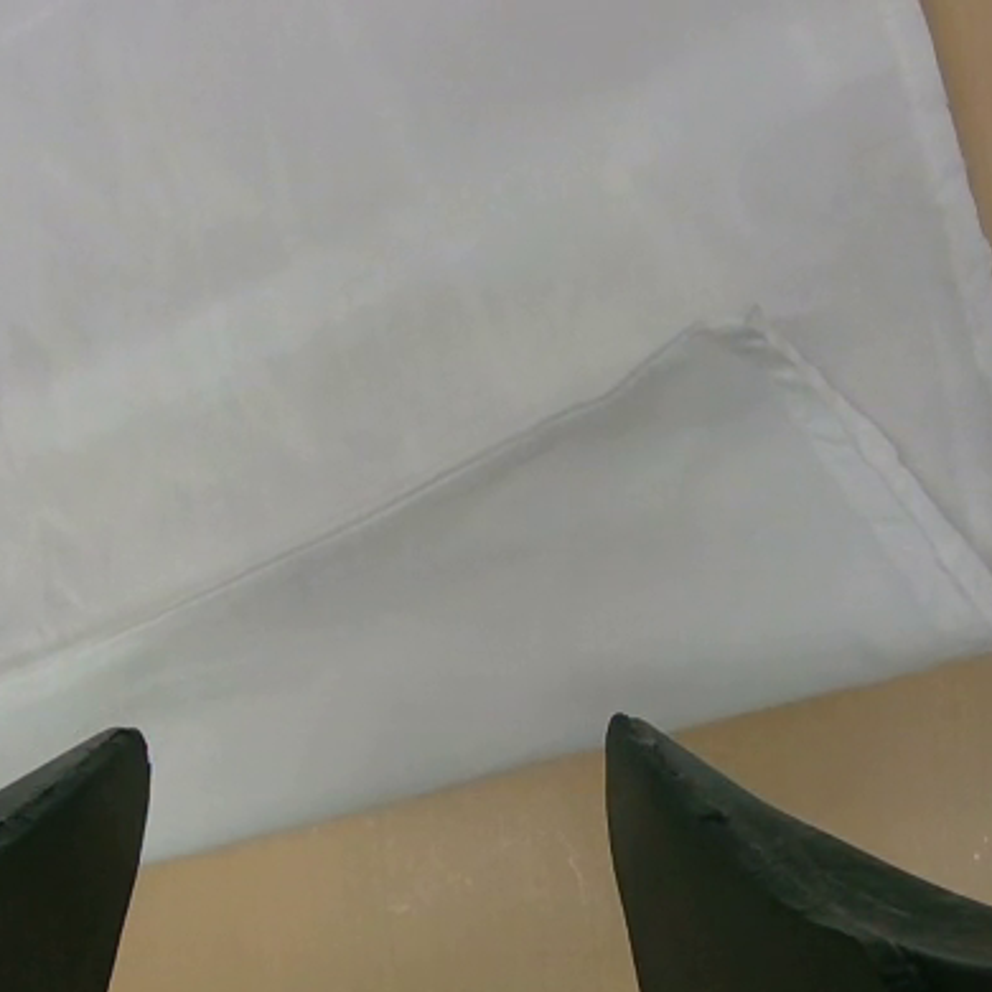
What's the distance from my viewpoint to the white cloth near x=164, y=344?
Options: 42.9 centimeters | 20.3 centimeters | 29.5 centimeters
29.5 centimeters
What direction, left or right, puts the gripper in line with the white cloth?
Options: right | left
left
